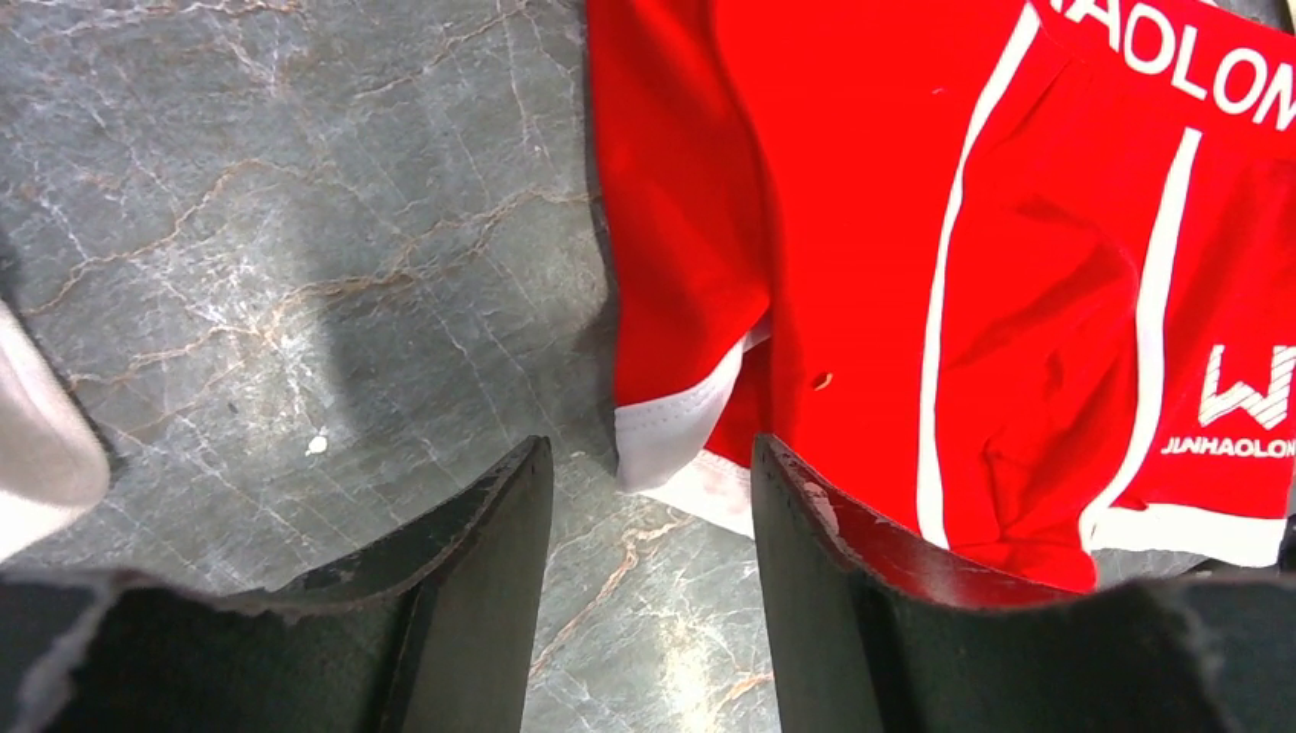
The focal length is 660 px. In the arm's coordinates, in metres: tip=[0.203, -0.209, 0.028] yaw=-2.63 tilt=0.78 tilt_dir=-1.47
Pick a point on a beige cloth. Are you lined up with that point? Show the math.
Beige cloth: pixel (51, 451)
Where the gripper would land, going straight down: (643, 445)
Offset right in the picture: about -0.111 m
Offset up in the picture: about 0.010 m
Picture right, in the arm's axes = (cos(yaw), sin(yaw)) = (cos(-2.63), sin(-2.63)) = (-0.872, -0.490)
Picture up, in the arm's axes = (-sin(yaw), cos(yaw)) = (0.490, -0.872)
Move = offset right * picture right + offset up * picture up = -0.111 * (-0.872, -0.490) + 0.010 * (0.490, -0.872) = (0.102, 0.046) m
New position = tip + move = (0.203, -0.209) + (0.102, 0.046) = (0.305, -0.163) m
Distance to move = sqrt(0.102^2 + 0.046^2) = 0.112 m
Lined up (within 0.02 m)? 0.112 >= 0.02, so no
